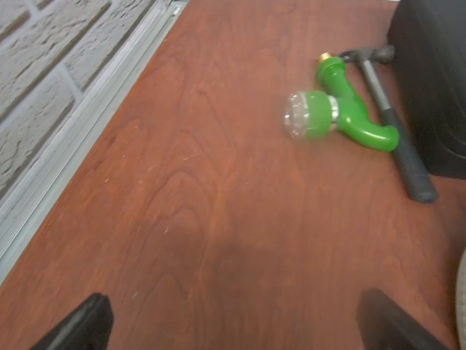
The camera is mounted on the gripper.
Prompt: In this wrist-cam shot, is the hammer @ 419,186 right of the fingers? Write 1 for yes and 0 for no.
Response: 1

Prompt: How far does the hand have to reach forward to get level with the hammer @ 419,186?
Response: The along-axis distance from the fingertips to the hammer @ 419,186 works out to 10 cm.

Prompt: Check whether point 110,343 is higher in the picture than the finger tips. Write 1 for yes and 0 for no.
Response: 0.

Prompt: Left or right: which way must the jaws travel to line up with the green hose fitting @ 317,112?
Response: Aligning the TCP with the green hose fitting @ 317,112 requires a shift to the right.

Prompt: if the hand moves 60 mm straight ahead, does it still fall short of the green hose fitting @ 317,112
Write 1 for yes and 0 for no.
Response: 1

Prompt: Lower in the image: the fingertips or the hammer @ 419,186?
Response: In the image, the fingertips appear lower than the hammer @ 419,186.

